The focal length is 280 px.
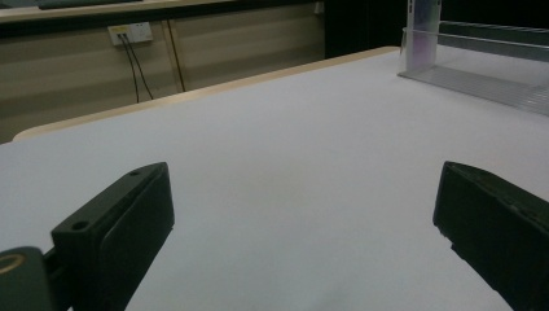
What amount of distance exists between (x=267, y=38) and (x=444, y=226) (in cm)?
173.8

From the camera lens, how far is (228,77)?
1.637 meters

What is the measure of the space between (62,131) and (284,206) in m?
0.313

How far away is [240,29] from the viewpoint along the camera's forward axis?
1548mm

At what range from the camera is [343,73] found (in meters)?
0.489

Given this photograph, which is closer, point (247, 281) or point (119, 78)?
point (247, 281)

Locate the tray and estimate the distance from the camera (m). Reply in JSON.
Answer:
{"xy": [478, 71], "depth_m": 0.369}

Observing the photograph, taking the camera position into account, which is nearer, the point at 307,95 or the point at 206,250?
the point at 206,250

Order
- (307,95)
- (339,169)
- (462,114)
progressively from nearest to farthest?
(339,169), (462,114), (307,95)

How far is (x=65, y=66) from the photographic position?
3.837 feet

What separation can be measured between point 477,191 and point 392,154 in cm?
20.6

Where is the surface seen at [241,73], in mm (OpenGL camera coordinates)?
(-200, 493, -1677)

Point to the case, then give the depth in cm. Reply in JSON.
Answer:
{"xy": [425, 25], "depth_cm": 43.4}

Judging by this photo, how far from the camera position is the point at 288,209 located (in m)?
0.221

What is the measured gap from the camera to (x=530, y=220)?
63mm

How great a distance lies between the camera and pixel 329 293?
163 millimetres

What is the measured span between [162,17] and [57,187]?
3.060 feet

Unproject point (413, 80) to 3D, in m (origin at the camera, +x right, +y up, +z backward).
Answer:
(0.220, 0.119, -0.444)

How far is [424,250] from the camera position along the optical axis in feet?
0.601
